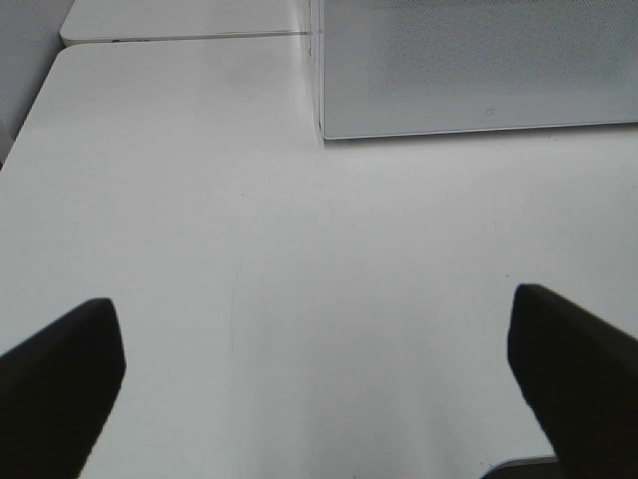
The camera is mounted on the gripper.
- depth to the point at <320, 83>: 19.0 inches
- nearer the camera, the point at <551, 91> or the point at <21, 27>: The point at <551, 91>
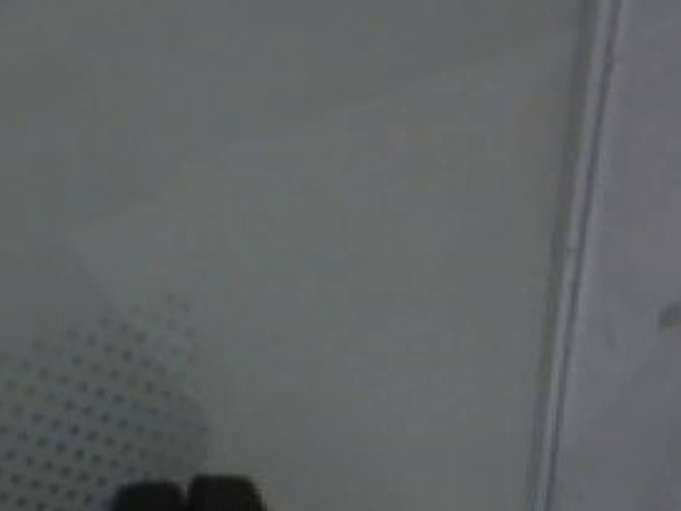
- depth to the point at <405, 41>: 4.4 inches
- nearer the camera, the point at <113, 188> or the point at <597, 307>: The point at <113, 188>
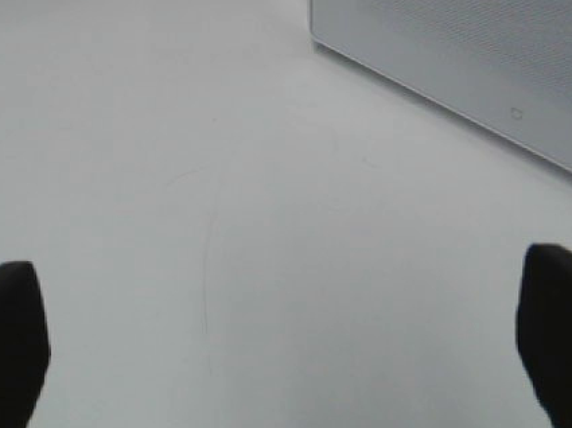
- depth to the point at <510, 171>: 18.0 inches
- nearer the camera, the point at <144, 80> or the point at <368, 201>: The point at <368, 201>
